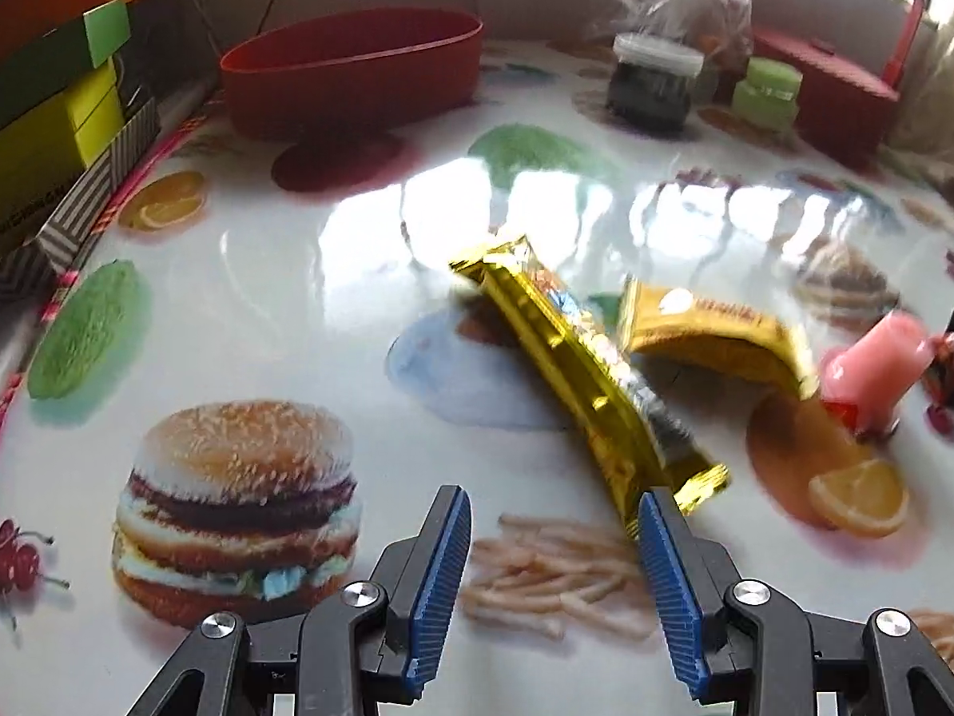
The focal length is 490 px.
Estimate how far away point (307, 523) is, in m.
0.130
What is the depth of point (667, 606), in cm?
8.8
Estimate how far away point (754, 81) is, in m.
0.336
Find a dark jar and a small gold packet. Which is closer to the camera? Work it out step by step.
Dark jar: pixel (654, 79), depth ≈ 30.6 cm
Small gold packet: pixel (714, 335), depth ≈ 17.0 cm
Compare the depths: 17.0 < 30.6
Answer: small gold packet
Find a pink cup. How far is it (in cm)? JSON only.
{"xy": [874, 367], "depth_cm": 16.3}
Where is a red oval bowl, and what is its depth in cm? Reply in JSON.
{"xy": [355, 63], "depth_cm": 23.6}
